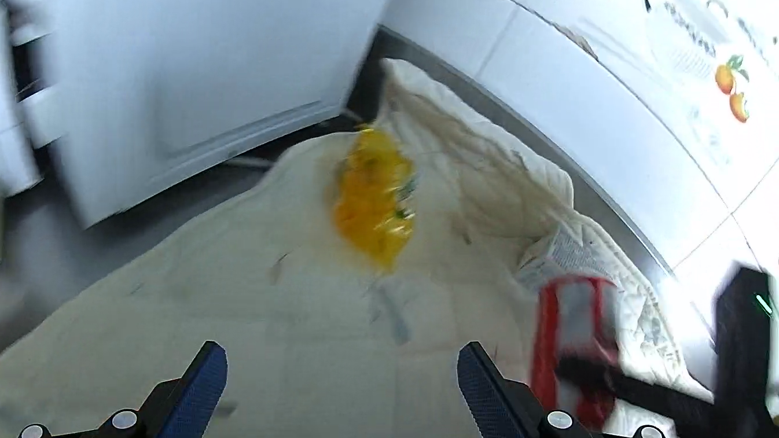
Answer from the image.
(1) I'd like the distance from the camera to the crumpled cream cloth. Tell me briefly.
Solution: About 23.3 cm from the camera.
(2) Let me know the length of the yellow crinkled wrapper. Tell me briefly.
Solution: Roughly 10.8 cm at its longest.
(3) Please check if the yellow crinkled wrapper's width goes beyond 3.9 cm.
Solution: yes
